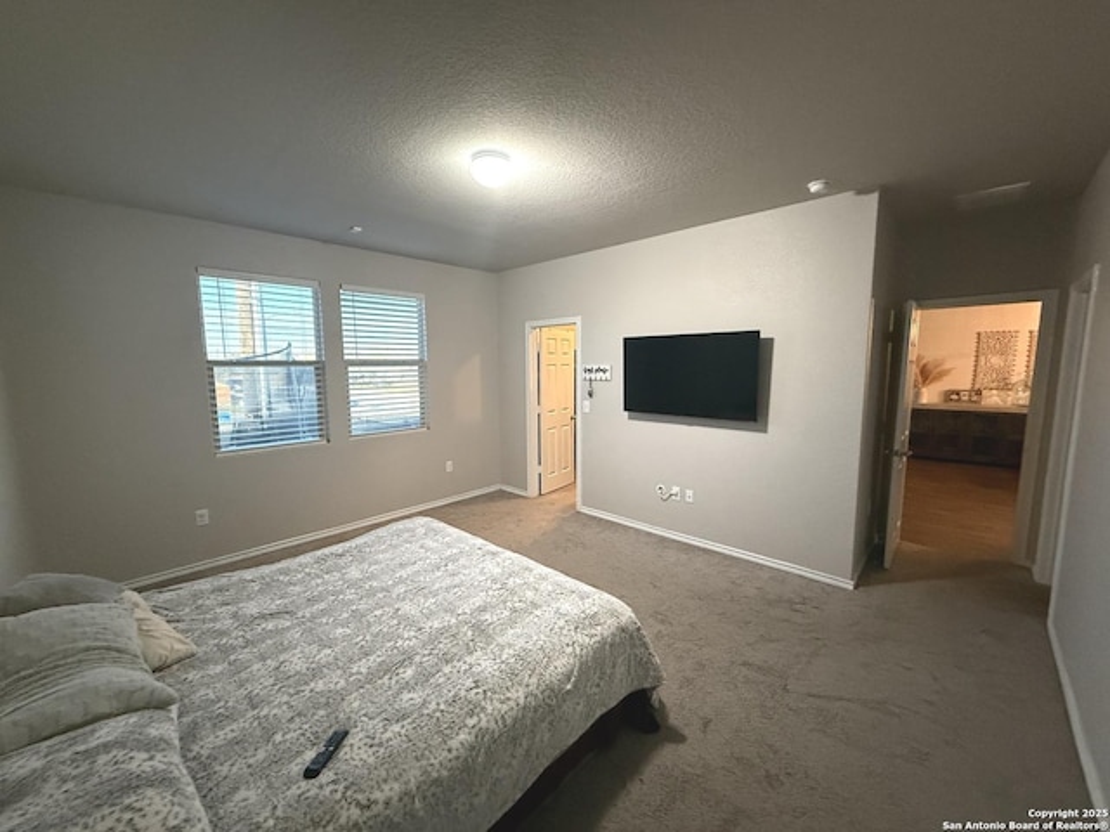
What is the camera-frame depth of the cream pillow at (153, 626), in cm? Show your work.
Edge pixels: (127, 589), (164, 669)
True size across the line of sight: about 30.7 cm
Size in the image = sqrt((164 - 127)^2 + (669 - 589)^2) = 88 px
Focal length: about 440 px
Depth = focal length * true size / size in the image = 440 * 30.7 / 88 = 153.5 cm
